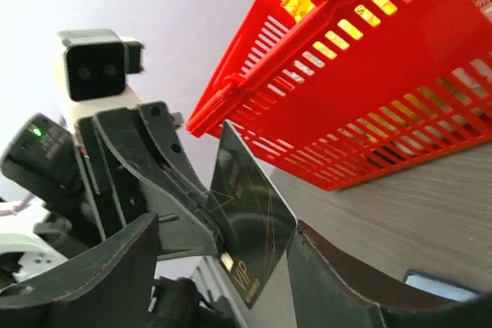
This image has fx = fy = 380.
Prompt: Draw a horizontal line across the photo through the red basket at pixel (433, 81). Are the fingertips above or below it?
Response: Below

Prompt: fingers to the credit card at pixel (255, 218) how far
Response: ~1.9 centimetres

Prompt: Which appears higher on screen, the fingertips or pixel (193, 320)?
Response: The fingertips

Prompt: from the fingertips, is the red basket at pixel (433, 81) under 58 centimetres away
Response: Yes

